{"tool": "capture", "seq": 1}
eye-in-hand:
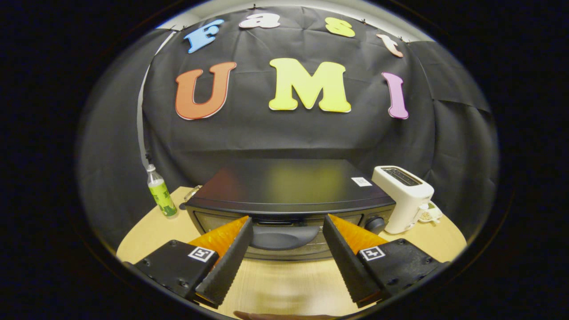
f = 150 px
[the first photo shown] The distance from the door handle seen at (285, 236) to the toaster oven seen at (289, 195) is 74 millimeters.
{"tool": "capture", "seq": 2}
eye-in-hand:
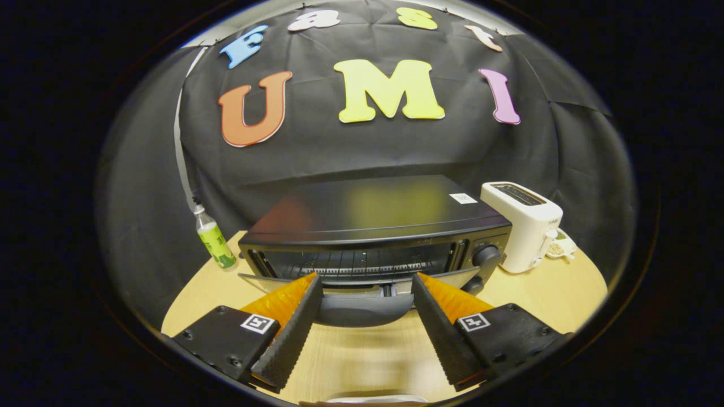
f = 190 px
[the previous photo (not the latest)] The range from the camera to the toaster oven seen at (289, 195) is 206 millimeters.
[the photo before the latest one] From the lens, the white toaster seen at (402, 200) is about 259 millimeters away.
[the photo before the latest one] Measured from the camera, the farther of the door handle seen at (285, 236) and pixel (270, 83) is pixel (270, 83).
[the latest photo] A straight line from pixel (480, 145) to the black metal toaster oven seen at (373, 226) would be 578 millimeters long.
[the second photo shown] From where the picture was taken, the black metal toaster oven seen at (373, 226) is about 191 millimeters away.
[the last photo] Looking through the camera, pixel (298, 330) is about 77 millimeters away.
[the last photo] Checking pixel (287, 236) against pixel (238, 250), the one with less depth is pixel (287, 236).
